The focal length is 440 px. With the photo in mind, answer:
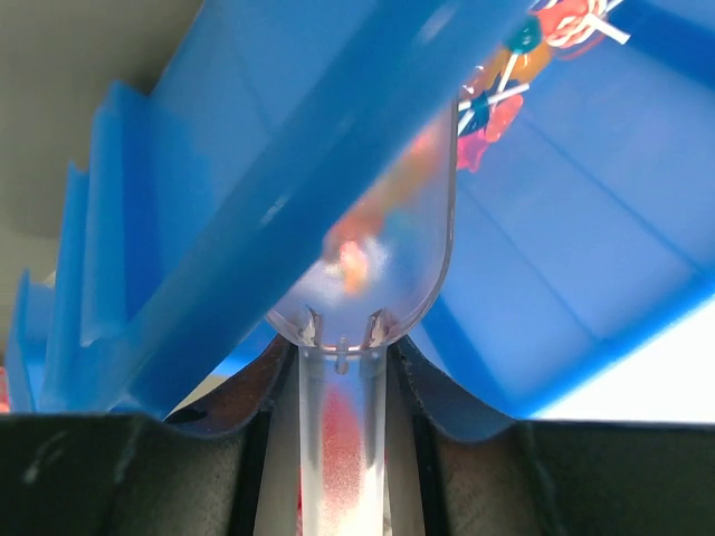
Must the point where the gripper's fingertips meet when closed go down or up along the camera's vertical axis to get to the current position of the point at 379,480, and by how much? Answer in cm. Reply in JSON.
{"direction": "down", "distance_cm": 4.2}

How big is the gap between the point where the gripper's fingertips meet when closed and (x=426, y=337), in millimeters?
65

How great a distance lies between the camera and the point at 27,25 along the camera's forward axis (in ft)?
0.38

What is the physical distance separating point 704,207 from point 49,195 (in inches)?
8.70

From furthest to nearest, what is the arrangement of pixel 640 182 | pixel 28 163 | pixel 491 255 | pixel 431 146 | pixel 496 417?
pixel 491 255
pixel 640 182
pixel 28 163
pixel 431 146
pixel 496 417

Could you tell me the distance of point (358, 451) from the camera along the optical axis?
12.3cm

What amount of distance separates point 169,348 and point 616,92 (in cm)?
18.2

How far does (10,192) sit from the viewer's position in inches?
5.49

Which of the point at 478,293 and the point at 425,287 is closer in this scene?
the point at 425,287

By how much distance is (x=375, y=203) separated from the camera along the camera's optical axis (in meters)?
0.11

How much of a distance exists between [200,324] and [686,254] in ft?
0.51

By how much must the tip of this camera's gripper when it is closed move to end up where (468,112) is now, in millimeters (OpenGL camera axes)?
(50, 87, -32)

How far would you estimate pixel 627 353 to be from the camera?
151mm

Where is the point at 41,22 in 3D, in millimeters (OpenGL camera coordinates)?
(-85, 67, -117)

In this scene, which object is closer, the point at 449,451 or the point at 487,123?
the point at 449,451

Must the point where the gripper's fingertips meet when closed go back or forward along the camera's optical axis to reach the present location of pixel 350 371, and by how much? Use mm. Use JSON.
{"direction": "back", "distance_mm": 31}

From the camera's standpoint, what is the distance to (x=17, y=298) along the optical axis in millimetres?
162

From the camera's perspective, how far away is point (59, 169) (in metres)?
0.14

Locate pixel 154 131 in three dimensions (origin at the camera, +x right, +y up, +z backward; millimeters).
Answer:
(-62, 43, -133)

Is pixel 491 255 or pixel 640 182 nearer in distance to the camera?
pixel 640 182

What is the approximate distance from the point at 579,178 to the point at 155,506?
0.18 m

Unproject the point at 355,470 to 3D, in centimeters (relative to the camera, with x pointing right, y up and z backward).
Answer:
(0.0, -5.6, -12.3)

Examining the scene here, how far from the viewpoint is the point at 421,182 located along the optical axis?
0.11 metres

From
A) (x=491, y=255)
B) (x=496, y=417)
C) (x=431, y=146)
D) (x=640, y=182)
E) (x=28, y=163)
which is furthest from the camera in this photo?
(x=491, y=255)

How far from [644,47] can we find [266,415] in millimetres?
188

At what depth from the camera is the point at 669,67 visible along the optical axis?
15.8cm

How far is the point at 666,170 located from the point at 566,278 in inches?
1.99
